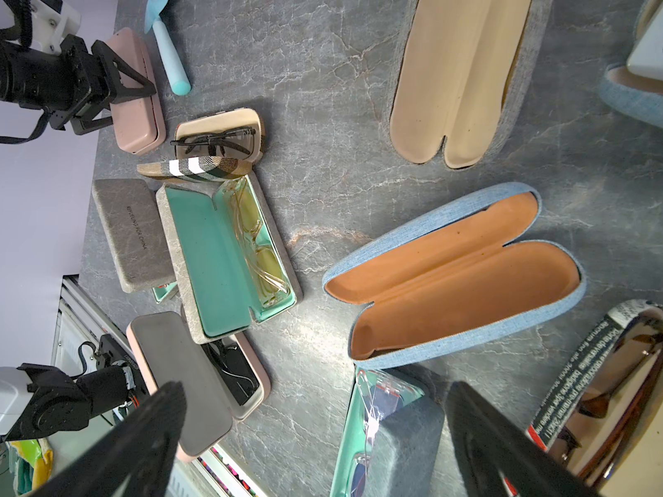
Prompt: Estimate the sideways and vertical offset of the pink case located at (140, 128) from the gripper's line of sight. Use cm.
Response: left 23.9 cm, up 4.7 cm

Prompt: Is the grey case located at (123, 197) on the gripper's right or left side?
Response: left

Prompt: Along the approach direction, how far must the gripper still advance to reach the pink case located at (140, 128) in cm?
Response: 34.3 cm

Prompt: I need the approach-axis distance from the fingertips to the grey case located at (123, 197). Use cm.
Response: 29.8 cm

